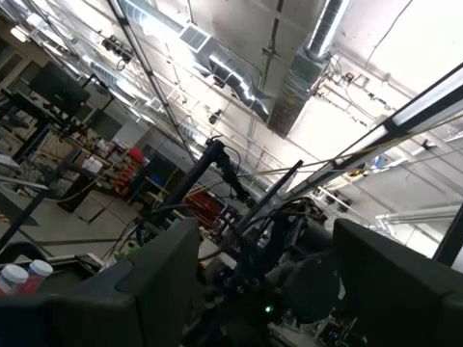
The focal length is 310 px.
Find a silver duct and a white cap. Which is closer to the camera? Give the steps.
Silver duct: pixel (310, 62), depth ≈ 227.9 cm
White cap: pixel (14, 273), depth ≈ 34.7 cm
Depths: 34.7 < 227.9
Closer to the camera: white cap
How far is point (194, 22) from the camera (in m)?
3.422
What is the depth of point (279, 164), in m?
4.744
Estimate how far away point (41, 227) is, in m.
2.710
